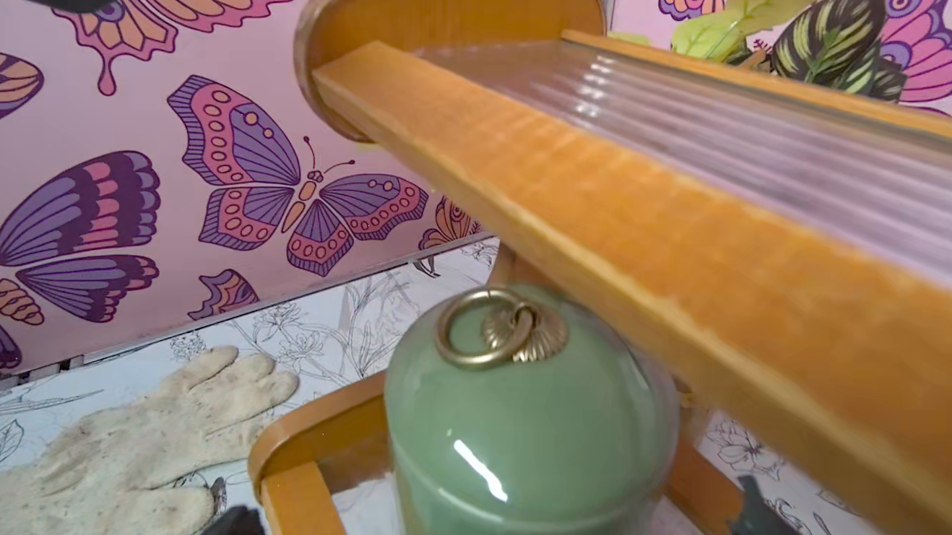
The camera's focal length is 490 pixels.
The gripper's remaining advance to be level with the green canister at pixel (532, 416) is 0.021 metres.
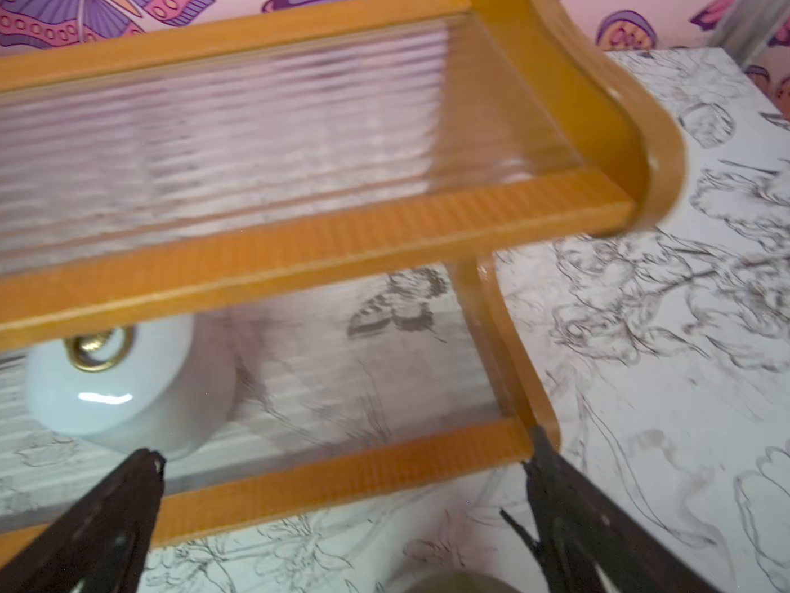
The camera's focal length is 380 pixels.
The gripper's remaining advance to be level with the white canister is 0.053 metres.
